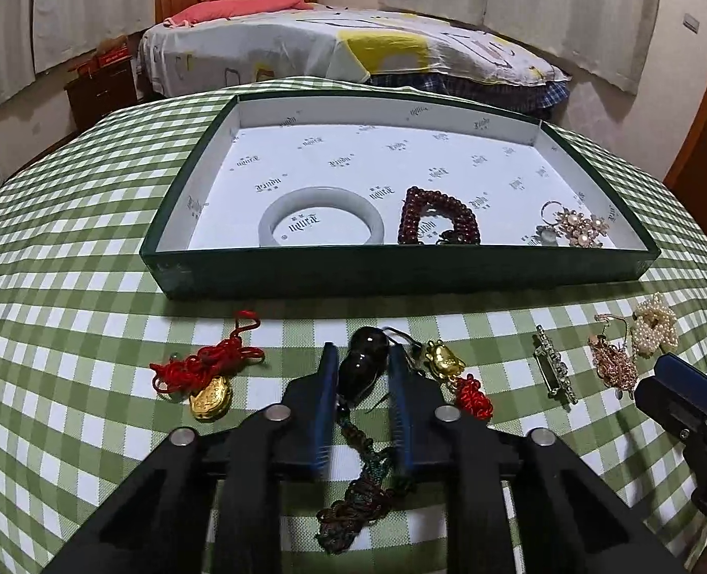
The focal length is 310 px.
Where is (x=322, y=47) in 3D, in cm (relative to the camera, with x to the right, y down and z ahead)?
(-5.5, -39.9, 40.9)

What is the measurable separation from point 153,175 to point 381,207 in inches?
7.57

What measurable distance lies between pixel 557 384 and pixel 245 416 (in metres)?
0.144

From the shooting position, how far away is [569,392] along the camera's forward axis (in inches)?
4.58

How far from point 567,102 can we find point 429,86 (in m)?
1.258

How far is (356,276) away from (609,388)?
15.3cm

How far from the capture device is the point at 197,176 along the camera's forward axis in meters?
0.174

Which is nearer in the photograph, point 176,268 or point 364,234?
point 176,268

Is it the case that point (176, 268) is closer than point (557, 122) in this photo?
Yes

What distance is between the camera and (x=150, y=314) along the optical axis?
0.136 m

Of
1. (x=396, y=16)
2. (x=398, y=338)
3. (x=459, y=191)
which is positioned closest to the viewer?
(x=398, y=338)

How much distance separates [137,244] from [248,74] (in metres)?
0.645

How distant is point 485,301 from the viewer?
0.156 m

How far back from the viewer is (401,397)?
0.289 feet

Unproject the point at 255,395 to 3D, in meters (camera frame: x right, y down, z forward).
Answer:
(-0.040, 0.044, 0.119)

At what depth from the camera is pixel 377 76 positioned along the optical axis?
47.0 cm

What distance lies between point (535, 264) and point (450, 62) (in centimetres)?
66.3

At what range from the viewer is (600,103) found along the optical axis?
1000 millimetres

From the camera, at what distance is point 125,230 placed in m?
0.172

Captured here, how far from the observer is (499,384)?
0.127m

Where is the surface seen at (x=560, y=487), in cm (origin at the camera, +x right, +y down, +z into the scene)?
(4.5, 4.5, 4.7)

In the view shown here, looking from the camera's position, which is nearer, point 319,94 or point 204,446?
point 204,446

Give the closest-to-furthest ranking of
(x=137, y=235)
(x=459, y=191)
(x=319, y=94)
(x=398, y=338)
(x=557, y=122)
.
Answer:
1. (x=398, y=338)
2. (x=137, y=235)
3. (x=459, y=191)
4. (x=319, y=94)
5. (x=557, y=122)
